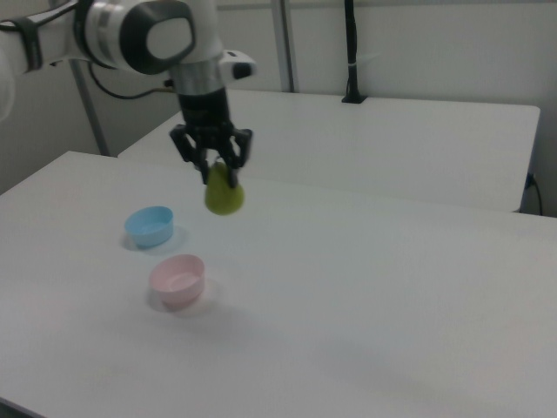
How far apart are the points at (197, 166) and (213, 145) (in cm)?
5.6
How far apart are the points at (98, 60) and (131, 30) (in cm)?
9.2
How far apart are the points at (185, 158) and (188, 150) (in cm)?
2.1
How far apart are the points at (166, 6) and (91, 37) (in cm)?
10.5
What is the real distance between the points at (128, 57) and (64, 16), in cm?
11.9
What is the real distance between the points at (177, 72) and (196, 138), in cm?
12.3
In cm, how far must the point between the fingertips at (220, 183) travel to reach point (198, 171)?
4.2
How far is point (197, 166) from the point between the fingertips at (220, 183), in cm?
4.9
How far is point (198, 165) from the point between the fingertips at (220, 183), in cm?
5.1
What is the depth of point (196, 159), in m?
0.878
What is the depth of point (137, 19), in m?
0.639
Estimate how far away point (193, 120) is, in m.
0.801
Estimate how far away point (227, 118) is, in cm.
82.0
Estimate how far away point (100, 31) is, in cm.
66.2
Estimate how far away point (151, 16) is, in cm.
64.6
